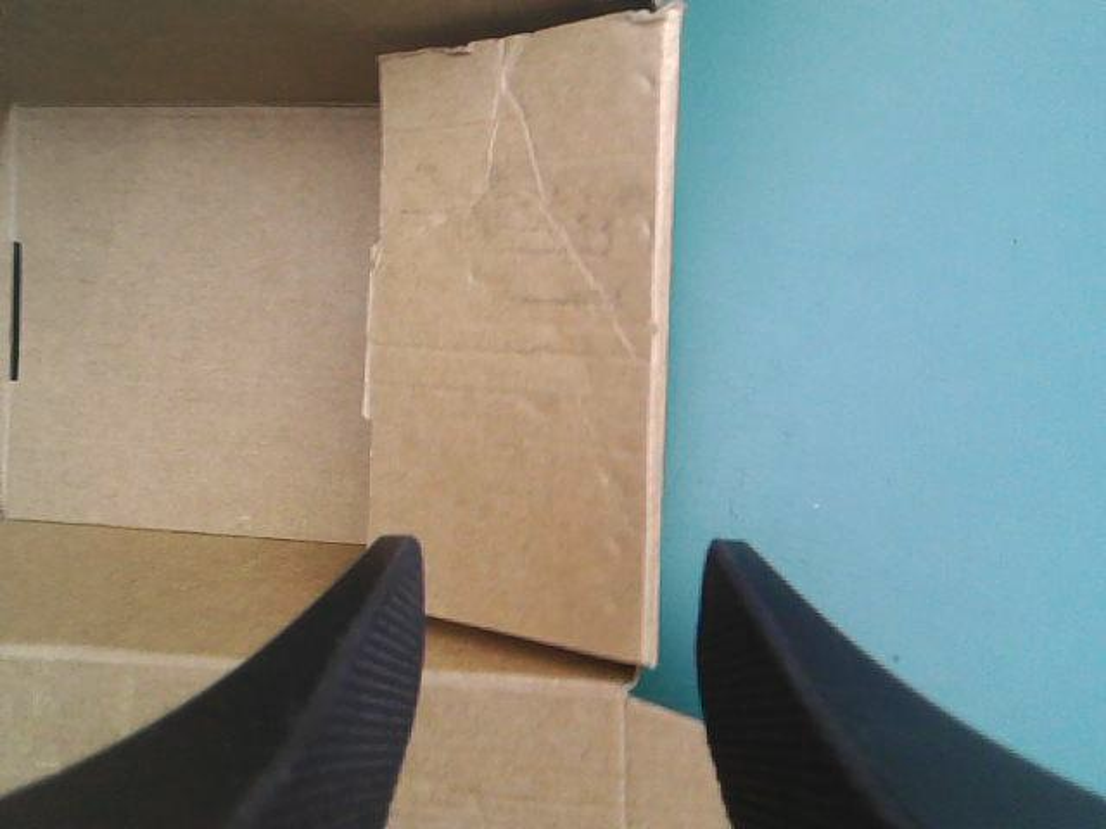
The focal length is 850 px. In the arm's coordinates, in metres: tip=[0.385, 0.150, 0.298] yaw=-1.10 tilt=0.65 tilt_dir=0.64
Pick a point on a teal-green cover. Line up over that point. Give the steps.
Teal-green cover: at (864, 344)
Where the gripper would land: (619, 614)
Gap right in the image ≈ 0.098 m
Gap up in the image ≈ 0.106 m
Image right, in the arm's axes = (cos(yaw), sin(yaw)) = (cos(-1.10), sin(-1.10)) = (0.454, -0.891)
Image up, in the arm's axes = (-sin(yaw), cos(yaw)) = (0.891, 0.454)
Move = gap right * image right + gap up * image up = 0.098 * (0.454, -0.891) + 0.106 * (0.891, 0.454) = (0.139, -0.039) m
Goal = tip + move = (0.385, 0.150) + (0.139, -0.039) = (0.524, 0.111) m
Length of the move = sqrt(0.139^2 + (-0.039)^2) = 0.144 m
Lined up already (within 0.02 m)? 0.144 >= 0.02, so no
